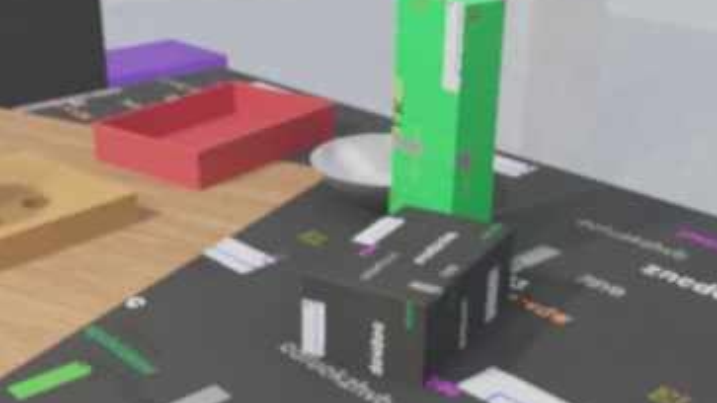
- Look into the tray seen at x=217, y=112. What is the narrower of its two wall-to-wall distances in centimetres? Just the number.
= 10.9
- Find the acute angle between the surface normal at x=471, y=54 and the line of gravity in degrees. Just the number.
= 90
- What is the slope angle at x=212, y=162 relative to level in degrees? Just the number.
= 90
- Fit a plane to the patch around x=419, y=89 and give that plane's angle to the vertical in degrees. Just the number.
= 0
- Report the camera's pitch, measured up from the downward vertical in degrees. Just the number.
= 69
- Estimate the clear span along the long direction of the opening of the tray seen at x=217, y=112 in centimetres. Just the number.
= 15.6
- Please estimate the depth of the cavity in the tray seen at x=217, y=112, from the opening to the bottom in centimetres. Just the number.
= 2.8
